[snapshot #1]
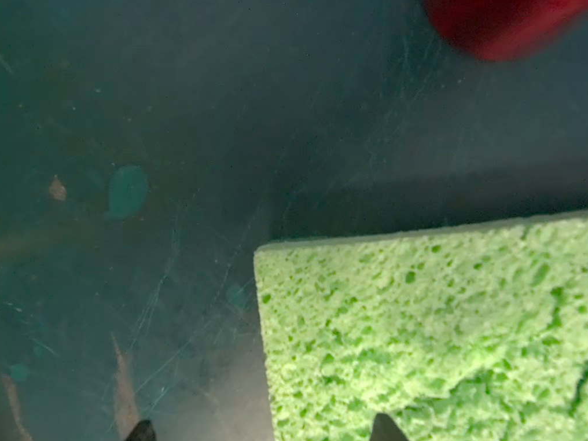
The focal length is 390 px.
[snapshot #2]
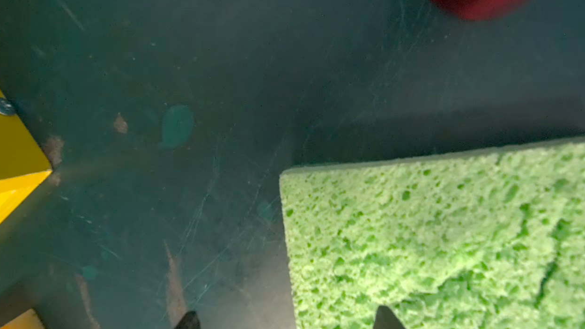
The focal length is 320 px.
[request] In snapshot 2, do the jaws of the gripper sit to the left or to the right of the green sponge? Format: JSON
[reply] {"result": "left"}
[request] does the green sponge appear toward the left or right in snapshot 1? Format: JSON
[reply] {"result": "right"}
